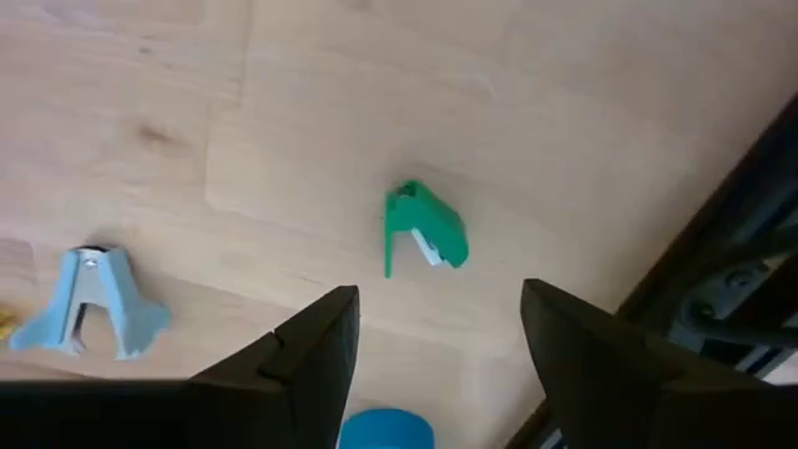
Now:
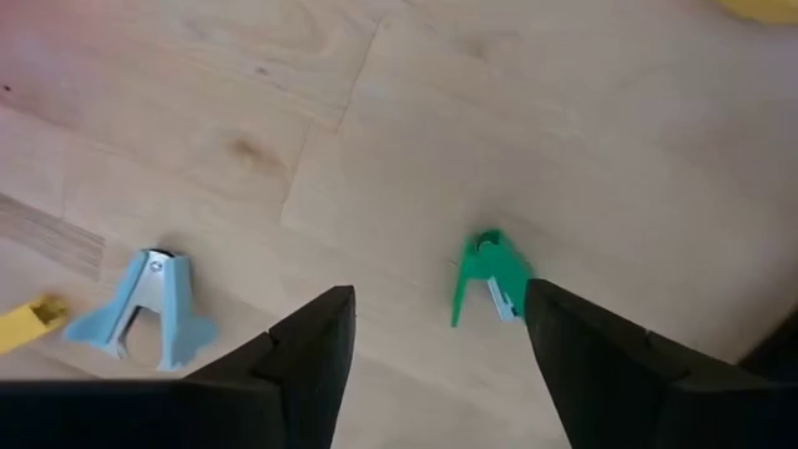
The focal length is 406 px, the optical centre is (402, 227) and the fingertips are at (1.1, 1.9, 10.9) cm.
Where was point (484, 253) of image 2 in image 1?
[403, 206]
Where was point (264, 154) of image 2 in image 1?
[171, 137]
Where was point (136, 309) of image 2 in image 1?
[82, 307]
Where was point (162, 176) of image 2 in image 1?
[71, 174]
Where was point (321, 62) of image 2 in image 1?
[203, 35]
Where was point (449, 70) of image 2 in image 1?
[339, 31]
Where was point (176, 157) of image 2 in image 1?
[80, 153]
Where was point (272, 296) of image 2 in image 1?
[216, 273]
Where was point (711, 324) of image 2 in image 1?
[620, 245]
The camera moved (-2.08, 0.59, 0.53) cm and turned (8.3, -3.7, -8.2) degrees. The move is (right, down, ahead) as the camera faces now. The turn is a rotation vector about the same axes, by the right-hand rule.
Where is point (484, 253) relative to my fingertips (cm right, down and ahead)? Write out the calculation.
In image 1: (403, 206)
Lens distortion: small
Without the rotation = (403, 206) rotated by (-8.3, 3.7, 8.2) degrees = (428, 267)
Parallax in x = 428 − 484 = -56 px
Pixels from centre = 428 − 402 = 26 px
Depth = (focal length × move right − pixels from centre × move ahead) / parallax = (406 × (-2.08) − 26 × 0.53) / (-56) = (-844.48 − 13.78) / (-56) = -858.26 / (-56) = 15.3 cm
Right of the camera = (x − centre x) × depth / focal length = (484 − 402) × 15.3 / 406 = 3.1 cm
Down from the camera = (y − centre y) × depth / focal length = (253 − 227) × 15.3 / 406 = 1.0 cm
From the fingertips = (right, down, depth) − fingertips = (3.1, 1.0, 15.3) − (1.1, 1.9, 10.9) = (2.0, -0.9, 4.4) cm
Would closing now pinch that exact spot? no
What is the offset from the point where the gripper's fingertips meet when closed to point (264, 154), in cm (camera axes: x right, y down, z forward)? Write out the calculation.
In image 1: (171, 137)
Lens distortion: small
Without the rotation = (171, 137) rotated by (-8.3, 3.7, 8.2) degrees = (220, 171)
Parallax in x = 220 − 264 = -44 px
Pixels from centre = 220 − 402 = -182 px
Depth = (focal length × move right − pixels from centre × move ahead) / parallax = (406 × (-2.08) − (-182) × 0.53) / (-44) = (-844.48 − (-96.46)) / (-44) = -748.02 / (-44) = 17.0 cm
Right of the camera = (x − centre x) × depth / focal length = (264 − 402) × 17.0 / 406 = -5.8 cm
Down from the camera = (y − centre y) × depth / focal length = (154 − 227) × 17.0 / 406 = -3.1 cm
From the fingertips = (right, down, depth) − fingertips = (-5.8, -3.1, 17.0) − (1.1, 1.9, 10.9) = (-6.9, -5.0, 6.1) cm
Would closing now pinch that exact spot? no
